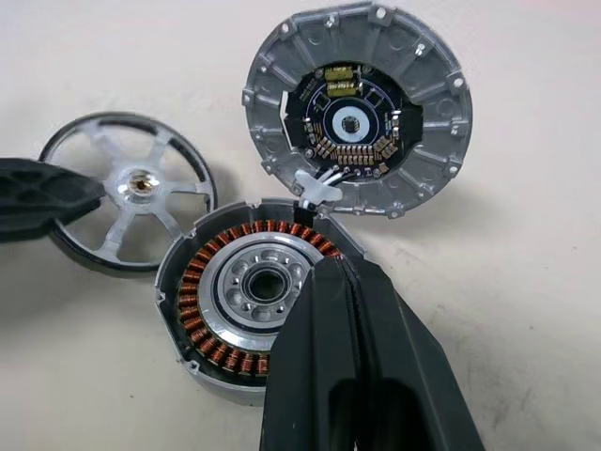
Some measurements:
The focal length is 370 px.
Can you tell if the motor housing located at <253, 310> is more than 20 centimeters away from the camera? no
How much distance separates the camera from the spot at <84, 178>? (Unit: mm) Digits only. 170
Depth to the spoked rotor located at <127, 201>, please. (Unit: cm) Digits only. 18.3
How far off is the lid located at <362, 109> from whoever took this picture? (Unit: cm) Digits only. 15.2
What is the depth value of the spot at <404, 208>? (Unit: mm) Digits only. 171
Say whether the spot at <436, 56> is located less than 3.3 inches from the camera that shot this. no
